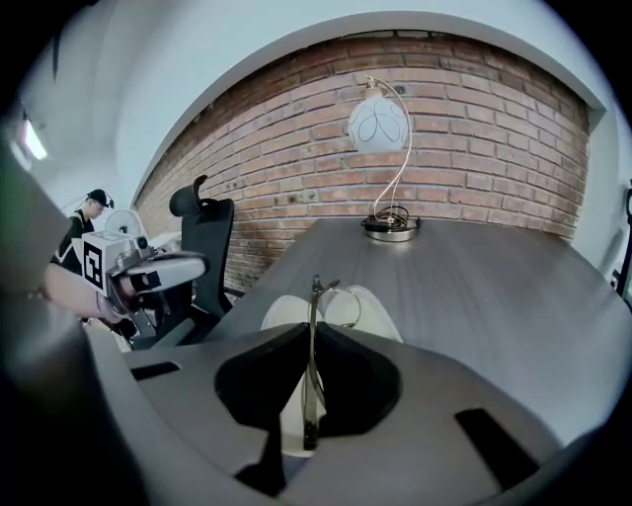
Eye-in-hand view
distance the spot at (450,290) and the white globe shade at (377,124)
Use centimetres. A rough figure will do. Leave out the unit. 33
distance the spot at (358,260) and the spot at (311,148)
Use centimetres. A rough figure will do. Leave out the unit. 46
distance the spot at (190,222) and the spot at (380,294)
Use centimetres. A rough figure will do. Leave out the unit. 98
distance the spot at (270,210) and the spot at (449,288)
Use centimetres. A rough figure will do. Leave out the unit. 74
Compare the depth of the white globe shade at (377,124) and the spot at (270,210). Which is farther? spot at (270,210)
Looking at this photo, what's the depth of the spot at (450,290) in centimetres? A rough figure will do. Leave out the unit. 20
